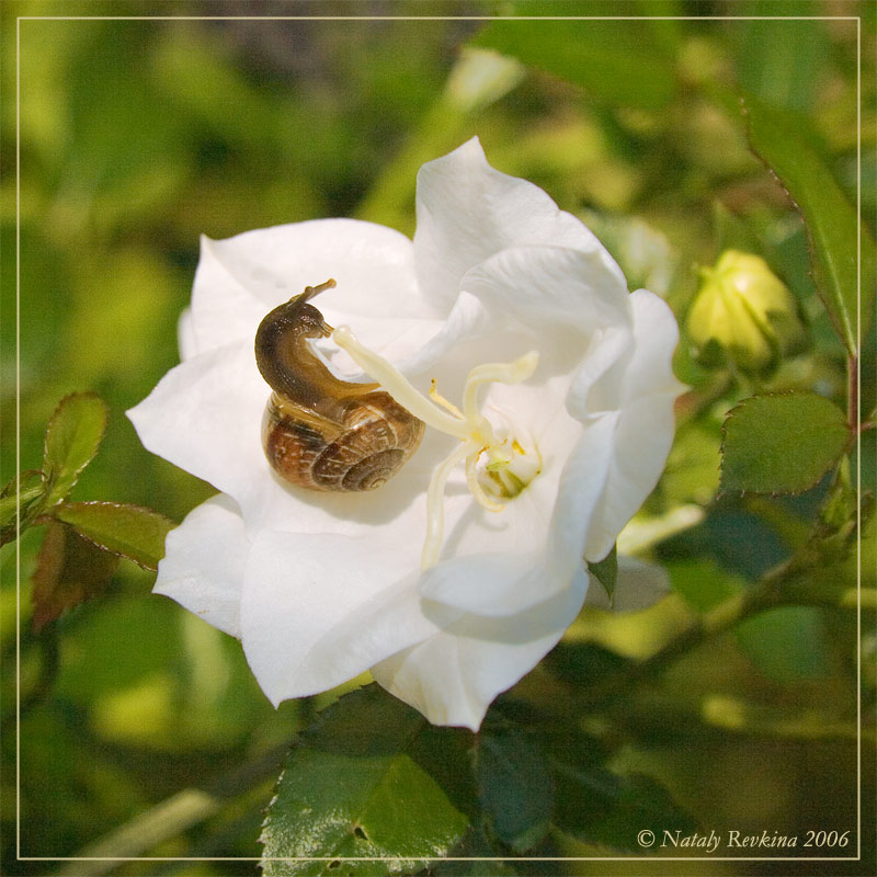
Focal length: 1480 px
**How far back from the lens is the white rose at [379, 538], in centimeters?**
That's 16 centimeters.

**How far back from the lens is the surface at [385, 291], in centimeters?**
That's 16 centimeters.

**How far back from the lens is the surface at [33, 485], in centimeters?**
That's 16 centimeters.

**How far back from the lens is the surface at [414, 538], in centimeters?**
That's 16 centimeters.

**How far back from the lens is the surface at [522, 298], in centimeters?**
That's 15 centimeters.

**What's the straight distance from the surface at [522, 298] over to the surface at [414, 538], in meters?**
About 0.03 meters apart.

